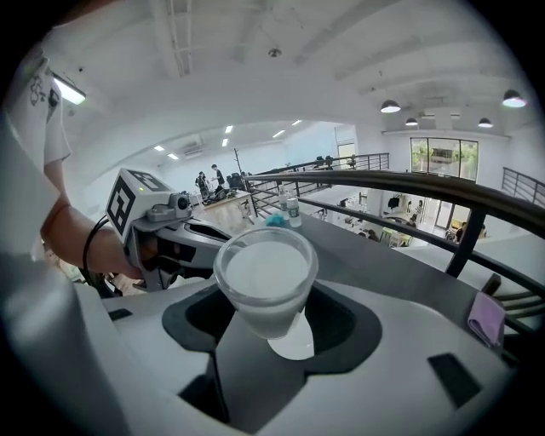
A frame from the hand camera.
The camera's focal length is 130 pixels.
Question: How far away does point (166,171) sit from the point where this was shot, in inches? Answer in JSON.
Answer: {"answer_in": 187.7}

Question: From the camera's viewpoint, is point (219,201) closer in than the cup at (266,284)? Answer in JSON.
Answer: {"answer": false}

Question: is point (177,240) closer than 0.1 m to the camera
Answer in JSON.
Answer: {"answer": false}

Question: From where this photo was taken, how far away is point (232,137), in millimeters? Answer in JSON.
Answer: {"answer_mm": 5169}

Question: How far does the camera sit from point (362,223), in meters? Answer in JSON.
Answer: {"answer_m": 4.052}

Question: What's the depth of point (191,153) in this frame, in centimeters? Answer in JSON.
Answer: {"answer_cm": 500.2}

